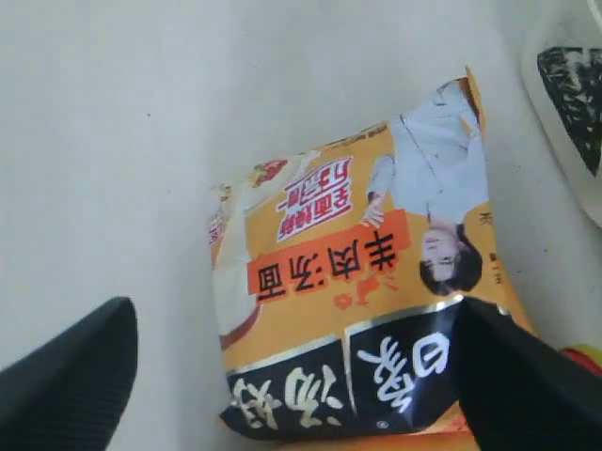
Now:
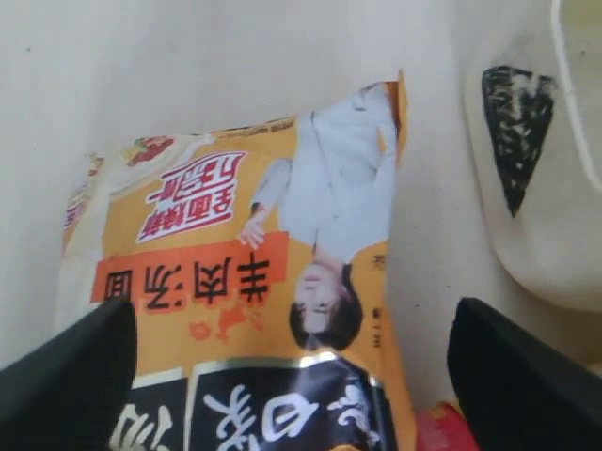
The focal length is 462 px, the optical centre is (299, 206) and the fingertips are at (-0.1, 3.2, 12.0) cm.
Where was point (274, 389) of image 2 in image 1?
[417, 333]
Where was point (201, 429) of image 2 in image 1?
[360, 379]
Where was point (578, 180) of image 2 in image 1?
out of view
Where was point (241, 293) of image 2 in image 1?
[372, 265]
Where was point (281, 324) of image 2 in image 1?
[412, 280]
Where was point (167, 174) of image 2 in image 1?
[289, 186]
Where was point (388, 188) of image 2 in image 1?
[479, 160]
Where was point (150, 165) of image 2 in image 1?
[273, 183]
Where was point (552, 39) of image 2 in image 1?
[593, 16]
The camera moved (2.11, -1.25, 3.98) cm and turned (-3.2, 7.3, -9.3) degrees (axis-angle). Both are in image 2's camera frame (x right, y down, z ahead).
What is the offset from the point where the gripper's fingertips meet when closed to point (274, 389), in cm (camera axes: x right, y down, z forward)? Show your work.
In image 1: (417, 333)
Lens distortion: small
Without the rotation = (417, 333) rotated by (3.2, -7.3, 9.3) degrees = (336, 315)
Parallax in y = 315 - 389 = -74 px
Pixels from centre = 315 - 206 = 109 px
Depth = (focal length * move down - pixels from centre * move ahead) / parallax = (462 * (-1.25) - 109 * 3.98) / (-74) = (-577.5 - 433.82) / (-74) = -1011.32 / (-74) = 13.7 cm
Right of the camera = (x - centre x) * depth / focal length = (274 - 299) * 13.7 / 462 = -0.7 cm
Down from the camera = (y - centre y) * depth / focal length = (389 - 206) * 13.7 / 462 = 5.4 cm
From the fingertips = (right, down, depth) - fingertips = (-0.7, 5.4, 13.7) - (-0.1, 3.2, 12.0) = (-0.6, 2.2, 1.7) cm
Between the fingers? no
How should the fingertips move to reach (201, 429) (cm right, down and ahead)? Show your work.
In image 1: (360, 379)
Lens distortion: small
Without the rotation = (360, 379) rotated by (3.2, -7.3, 9.3) degrees = (274, 352)
Parallax in y = 352 - 429 = -77 px
Pixels from centre = 352 - 206 = 146 px
Depth = (focal length * move down - pixels from centre * move ahead) / parallax = (462 * (-1.25) - 146 * 3.98) / (-77) = (-577.5 - 581.08) / (-77) = -1158.58 / (-77) = 15.0 cm
Right of the camera = (x - centre x) * depth / focal length = (201 - 299) * 15.0 / 462 = -3.2 cm
Down from the camera = (y - centre y) * depth / focal length = (429 - 206) * 15.0 / 462 = 7.2 cm
From the fingertips = (right, down, depth) - fingertips = (-3.2, 7.2, 15.0) - (-0.1, 3.2, 12.0) = (-3.1, 4.0, 3.0) cm
Between the fingers? no
